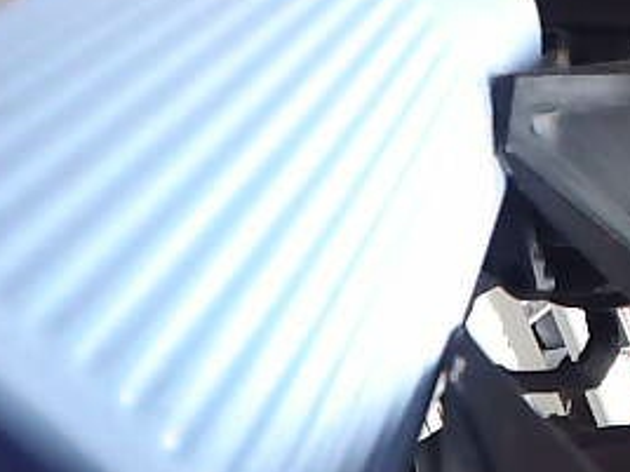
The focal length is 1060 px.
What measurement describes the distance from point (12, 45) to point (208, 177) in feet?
0.073

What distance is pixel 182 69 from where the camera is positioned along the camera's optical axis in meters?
0.100

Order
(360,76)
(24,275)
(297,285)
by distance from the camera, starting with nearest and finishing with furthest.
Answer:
1. (24,275)
2. (297,285)
3. (360,76)

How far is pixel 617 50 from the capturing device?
243 mm

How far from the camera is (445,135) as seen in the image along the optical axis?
136 millimetres

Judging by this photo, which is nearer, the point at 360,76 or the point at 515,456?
the point at 515,456

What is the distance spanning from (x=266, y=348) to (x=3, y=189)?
2.5 cm

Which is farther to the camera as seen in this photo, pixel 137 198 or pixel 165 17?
pixel 165 17

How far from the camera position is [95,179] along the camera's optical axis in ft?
0.279

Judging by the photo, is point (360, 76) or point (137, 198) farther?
point (360, 76)

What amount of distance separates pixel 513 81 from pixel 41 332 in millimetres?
104

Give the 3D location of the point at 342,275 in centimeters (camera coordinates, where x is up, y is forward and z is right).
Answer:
(-0.4, 10.3, 0.3)

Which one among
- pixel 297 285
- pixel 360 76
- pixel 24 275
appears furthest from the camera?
pixel 360 76

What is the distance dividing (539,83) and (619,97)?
22 mm

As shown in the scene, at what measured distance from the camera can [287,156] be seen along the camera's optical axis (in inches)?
4.04

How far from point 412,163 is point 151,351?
5.2 cm

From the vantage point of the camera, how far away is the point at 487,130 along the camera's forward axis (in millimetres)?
152

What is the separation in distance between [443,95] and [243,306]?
5.8 centimetres

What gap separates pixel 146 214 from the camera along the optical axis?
86 mm

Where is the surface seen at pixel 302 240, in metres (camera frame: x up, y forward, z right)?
(0.000, 0.099, -0.001)

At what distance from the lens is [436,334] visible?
0.116 meters

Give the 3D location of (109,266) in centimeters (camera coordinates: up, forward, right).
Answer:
(-0.2, 8.1, -1.5)

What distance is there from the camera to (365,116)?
0.385 feet
